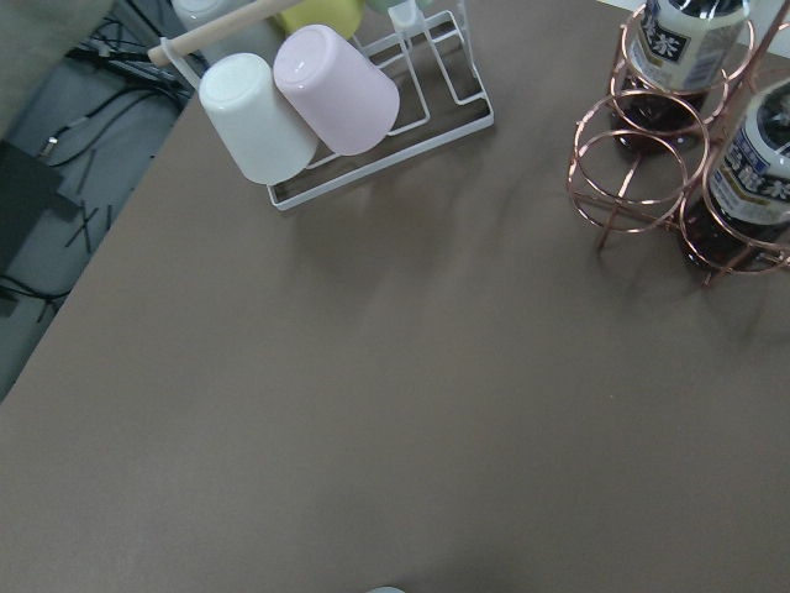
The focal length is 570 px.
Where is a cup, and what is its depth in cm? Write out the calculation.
Location: (347, 99)
Edge pixels: (286, 40), (383, 137)
Span in pixels = sqrt((383 - 286)**2 + (137 - 40)**2) = 137 px
True span ~ 10.1 cm
Distance = focal length * true span / span in pixels = 570 * 10.1 / 137 = 42.0 cm
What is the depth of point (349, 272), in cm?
54.3
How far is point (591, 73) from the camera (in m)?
0.531
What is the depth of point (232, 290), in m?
0.569
